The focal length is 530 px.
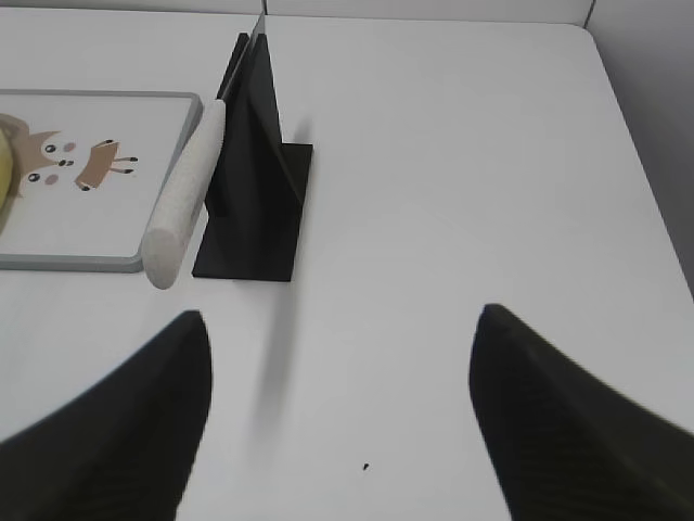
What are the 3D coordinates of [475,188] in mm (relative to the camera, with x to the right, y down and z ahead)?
(111, -45, 466)

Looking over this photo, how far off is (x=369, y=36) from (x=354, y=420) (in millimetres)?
443

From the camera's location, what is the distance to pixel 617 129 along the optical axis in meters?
0.510

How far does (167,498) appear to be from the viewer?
3.70 inches

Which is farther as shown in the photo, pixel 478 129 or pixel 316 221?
pixel 478 129

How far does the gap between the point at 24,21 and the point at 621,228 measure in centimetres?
69.3

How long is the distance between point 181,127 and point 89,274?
0.170 m

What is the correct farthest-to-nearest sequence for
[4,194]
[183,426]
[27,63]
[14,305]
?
1. [27,63]
2. [4,194]
3. [14,305]
4. [183,426]

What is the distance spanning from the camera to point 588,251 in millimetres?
423

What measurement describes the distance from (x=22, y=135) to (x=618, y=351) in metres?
0.545

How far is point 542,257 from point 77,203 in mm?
386

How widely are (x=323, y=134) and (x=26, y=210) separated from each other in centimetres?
26.6

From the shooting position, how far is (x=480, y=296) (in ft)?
1.306

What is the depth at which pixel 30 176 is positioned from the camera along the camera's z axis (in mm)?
475

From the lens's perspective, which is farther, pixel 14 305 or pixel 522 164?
pixel 522 164

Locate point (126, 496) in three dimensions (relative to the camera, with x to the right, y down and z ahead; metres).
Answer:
(-0.032, 0.037, 0.078)

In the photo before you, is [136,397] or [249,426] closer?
[136,397]

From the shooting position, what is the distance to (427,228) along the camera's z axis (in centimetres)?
43.8

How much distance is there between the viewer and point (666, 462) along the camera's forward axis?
66 mm

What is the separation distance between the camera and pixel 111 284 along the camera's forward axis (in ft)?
1.347

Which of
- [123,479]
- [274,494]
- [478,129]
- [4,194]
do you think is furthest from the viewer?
[478,129]

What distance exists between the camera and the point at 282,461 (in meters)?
0.328

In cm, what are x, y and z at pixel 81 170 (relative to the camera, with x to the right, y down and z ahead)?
(-23.8, -6.2, 47.8)
